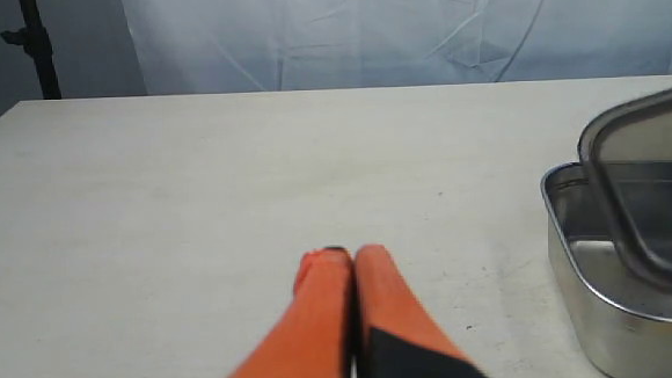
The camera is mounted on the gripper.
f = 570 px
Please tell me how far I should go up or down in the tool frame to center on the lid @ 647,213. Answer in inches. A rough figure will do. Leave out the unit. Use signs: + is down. 5
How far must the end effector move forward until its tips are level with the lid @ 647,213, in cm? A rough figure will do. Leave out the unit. 25
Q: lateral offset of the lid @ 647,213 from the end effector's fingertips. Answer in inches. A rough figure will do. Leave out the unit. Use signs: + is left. -8
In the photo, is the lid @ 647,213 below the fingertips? no
